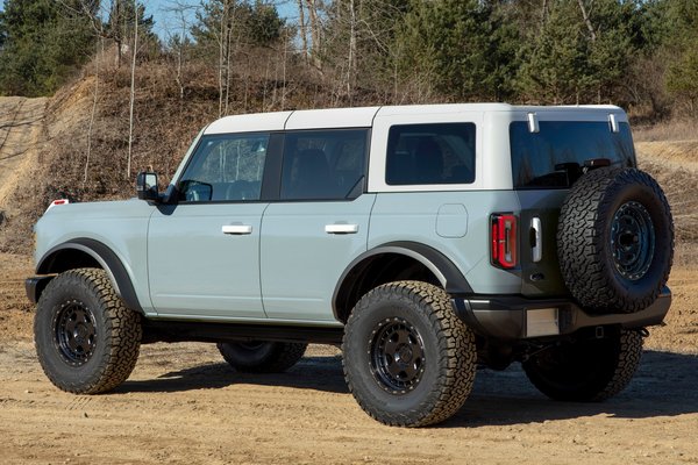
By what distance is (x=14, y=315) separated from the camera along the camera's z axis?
15.3 metres

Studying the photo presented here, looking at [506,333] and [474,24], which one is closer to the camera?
[506,333]

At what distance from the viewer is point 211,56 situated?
40.6 metres

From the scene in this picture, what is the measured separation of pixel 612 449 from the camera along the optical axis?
7238 mm

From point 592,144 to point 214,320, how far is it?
2.96m

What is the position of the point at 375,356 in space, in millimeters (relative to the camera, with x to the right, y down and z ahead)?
(167, 792, 8023)

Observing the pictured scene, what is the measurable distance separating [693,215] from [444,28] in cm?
2129

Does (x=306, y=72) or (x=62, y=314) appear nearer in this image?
(x=62, y=314)

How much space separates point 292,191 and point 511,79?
4072 centimetres

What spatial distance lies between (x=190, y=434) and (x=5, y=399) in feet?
7.04

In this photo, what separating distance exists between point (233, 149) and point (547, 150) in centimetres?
237

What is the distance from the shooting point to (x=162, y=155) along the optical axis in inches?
1230

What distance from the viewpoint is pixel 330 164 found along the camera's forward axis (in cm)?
857

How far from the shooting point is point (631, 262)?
779 cm

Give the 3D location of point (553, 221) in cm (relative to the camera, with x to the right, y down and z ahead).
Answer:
(126, -7, 775)

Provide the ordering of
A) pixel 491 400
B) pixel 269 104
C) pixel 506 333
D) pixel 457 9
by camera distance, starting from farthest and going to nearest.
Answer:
pixel 457 9 → pixel 269 104 → pixel 491 400 → pixel 506 333

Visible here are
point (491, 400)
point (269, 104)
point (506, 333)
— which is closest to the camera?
point (506, 333)

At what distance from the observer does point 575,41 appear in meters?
48.8

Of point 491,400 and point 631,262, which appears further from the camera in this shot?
point 491,400

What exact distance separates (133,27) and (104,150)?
1048 cm

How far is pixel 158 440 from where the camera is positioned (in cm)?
770

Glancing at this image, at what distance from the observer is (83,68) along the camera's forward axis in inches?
1523

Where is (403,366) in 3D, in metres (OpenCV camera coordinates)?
(0.34, 0.85, 7.95)
